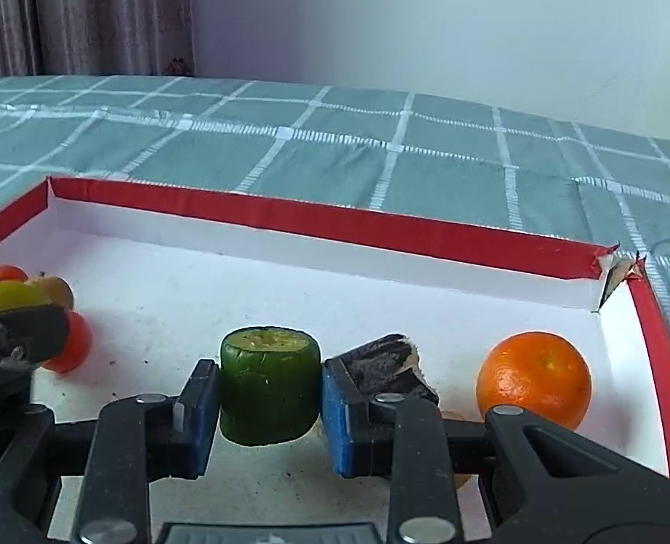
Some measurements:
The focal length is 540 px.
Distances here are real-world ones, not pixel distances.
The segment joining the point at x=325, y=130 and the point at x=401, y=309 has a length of 24.6 cm.
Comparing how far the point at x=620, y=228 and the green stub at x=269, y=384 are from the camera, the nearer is the green stub at x=269, y=384.
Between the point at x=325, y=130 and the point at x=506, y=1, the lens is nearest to the point at x=325, y=130.
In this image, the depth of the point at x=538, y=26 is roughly 90.6 cm.
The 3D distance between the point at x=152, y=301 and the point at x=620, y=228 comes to 30.4 cm.
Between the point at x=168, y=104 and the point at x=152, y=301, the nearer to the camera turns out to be the point at x=152, y=301.
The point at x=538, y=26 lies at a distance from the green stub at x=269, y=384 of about 100.2 cm.
